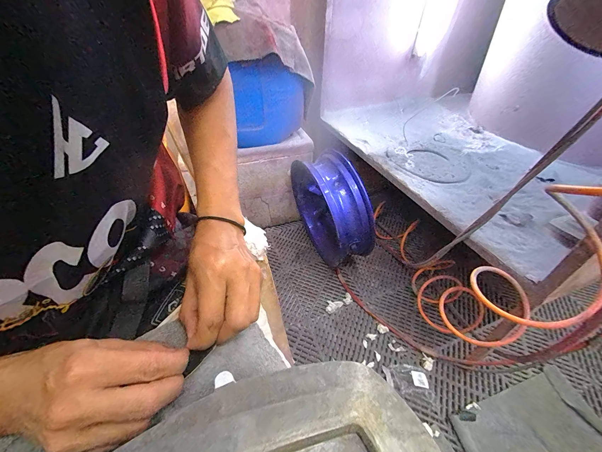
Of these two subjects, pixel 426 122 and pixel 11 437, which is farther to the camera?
pixel 426 122

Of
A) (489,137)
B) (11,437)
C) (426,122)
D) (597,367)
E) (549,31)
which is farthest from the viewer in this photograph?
(426,122)

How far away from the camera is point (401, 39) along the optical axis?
1038 mm

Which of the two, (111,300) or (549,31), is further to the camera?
(549,31)

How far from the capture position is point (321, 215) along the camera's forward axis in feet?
3.192

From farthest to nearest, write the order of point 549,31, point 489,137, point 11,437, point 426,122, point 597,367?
point 426,122 > point 489,137 > point 549,31 > point 597,367 > point 11,437

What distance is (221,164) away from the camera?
1.028 feet

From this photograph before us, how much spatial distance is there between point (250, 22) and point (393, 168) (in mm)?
532

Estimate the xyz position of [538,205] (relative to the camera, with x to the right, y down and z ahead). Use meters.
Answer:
(0.571, -0.048, 0.619)

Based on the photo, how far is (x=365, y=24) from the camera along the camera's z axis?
3.115 feet

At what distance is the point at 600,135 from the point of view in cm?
57.6

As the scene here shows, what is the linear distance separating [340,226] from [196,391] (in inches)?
19.86

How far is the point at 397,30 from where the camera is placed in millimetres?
1017

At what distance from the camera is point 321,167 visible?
0.739m

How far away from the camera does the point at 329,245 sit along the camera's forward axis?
3.138ft

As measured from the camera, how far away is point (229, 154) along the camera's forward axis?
0.324m

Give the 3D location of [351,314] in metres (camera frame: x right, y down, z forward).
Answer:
(0.150, 0.266, 0.773)

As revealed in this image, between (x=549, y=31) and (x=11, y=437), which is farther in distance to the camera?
(x=549, y=31)

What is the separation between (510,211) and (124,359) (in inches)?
29.69

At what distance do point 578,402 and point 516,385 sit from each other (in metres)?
0.115

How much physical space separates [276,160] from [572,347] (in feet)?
2.741

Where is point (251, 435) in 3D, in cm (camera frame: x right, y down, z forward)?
(-2.5, 10.6, 13.0)

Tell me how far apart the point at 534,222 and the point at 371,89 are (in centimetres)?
84.0
